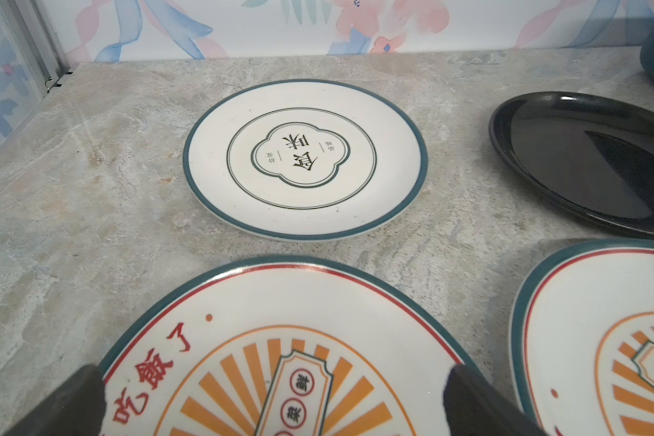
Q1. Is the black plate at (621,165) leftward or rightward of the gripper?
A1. Right.

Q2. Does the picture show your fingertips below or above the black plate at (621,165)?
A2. Below.

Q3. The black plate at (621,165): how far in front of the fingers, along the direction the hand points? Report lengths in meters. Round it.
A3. About 0.17 meters.

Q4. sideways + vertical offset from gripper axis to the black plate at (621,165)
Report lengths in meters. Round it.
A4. 0.25 meters right, 0.02 meters down.

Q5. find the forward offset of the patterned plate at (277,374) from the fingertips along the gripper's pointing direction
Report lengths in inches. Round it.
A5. About 2 inches.

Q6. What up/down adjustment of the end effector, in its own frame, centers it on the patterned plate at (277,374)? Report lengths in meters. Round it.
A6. 0.06 meters down.

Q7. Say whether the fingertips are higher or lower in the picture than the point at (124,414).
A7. Higher.

